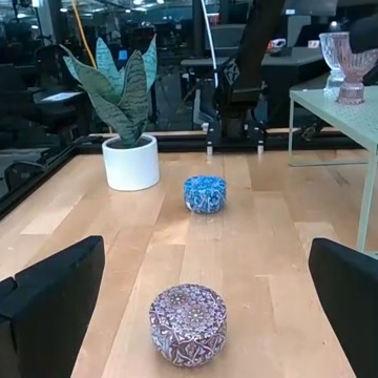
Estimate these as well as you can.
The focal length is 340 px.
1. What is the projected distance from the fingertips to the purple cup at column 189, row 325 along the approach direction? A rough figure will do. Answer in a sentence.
The remaining forward travel before the fingers are even with the purple cup at column 189, row 325 is 0.12 m.
